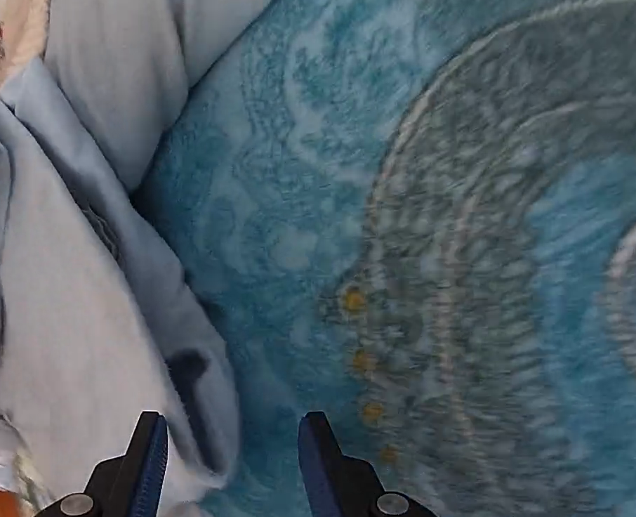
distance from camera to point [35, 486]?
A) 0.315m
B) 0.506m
B

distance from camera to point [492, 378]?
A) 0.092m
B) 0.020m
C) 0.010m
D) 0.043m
A

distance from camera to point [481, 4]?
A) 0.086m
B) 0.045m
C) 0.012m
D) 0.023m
A

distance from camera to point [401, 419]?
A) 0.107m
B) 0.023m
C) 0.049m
A

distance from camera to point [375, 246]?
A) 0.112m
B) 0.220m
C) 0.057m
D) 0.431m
A

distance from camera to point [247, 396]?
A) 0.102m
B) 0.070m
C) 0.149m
C

